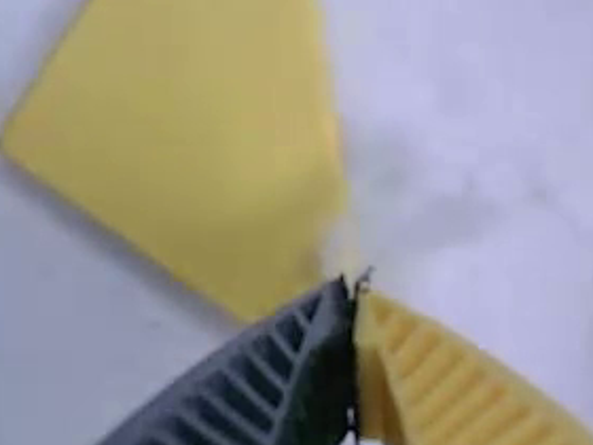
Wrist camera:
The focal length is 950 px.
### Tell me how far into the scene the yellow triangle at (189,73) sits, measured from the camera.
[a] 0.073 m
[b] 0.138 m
b

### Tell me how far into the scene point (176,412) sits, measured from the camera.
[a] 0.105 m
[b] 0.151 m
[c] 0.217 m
a

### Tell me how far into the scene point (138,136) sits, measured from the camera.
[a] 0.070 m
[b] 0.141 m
b

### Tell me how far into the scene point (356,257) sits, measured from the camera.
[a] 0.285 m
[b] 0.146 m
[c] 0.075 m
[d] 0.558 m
b

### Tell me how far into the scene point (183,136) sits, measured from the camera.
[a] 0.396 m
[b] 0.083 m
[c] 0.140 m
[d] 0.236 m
c

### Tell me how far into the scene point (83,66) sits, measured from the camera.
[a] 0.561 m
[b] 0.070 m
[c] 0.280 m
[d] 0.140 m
d

